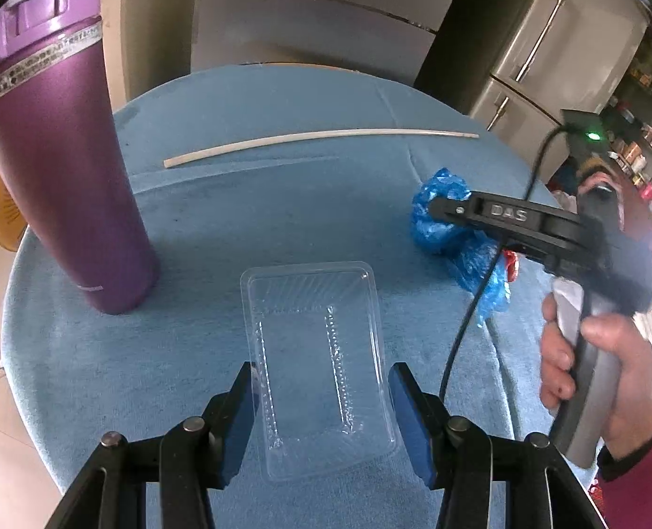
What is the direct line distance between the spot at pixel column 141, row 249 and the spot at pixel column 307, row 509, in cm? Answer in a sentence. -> The spot at pixel column 307, row 509 lies at a distance from the spot at pixel column 141, row 249 of about 19.2 centimetres.
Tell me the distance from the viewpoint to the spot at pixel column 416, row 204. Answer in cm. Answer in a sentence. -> From the viewpoint of this photo, the spot at pixel column 416, row 204 is 24.9 centimetres away.
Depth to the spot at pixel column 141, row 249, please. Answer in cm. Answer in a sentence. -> Measured from the camera, the spot at pixel column 141, row 249 is 15.6 centimetres away.
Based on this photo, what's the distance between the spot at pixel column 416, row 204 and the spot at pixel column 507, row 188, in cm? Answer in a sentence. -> The actual distance between the spot at pixel column 416, row 204 and the spot at pixel column 507, row 188 is close to 29.4 centimetres.
